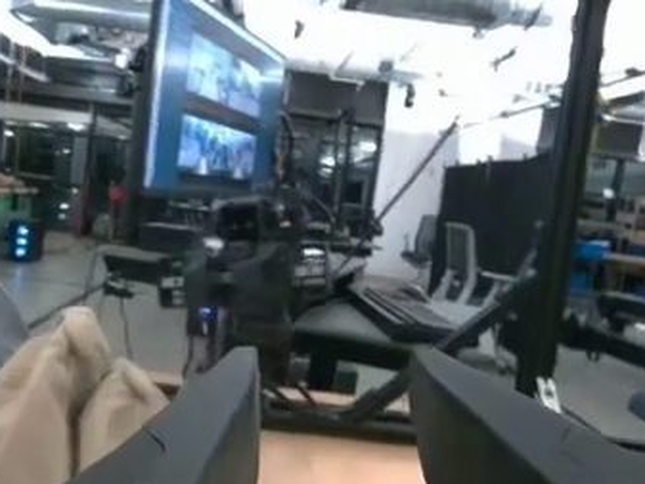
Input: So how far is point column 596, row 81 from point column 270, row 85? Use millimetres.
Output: roughly 1084 mm
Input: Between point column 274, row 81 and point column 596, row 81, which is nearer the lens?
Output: point column 596, row 81
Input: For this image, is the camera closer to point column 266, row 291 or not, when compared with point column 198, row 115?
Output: yes
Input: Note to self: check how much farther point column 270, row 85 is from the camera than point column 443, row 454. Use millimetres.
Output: roughly 1629 mm
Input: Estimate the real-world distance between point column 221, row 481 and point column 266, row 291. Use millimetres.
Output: roughly 518 mm
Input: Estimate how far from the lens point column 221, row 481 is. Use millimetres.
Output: roughly 70 mm
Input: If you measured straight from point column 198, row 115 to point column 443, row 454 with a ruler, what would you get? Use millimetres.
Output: roughly 1312 mm
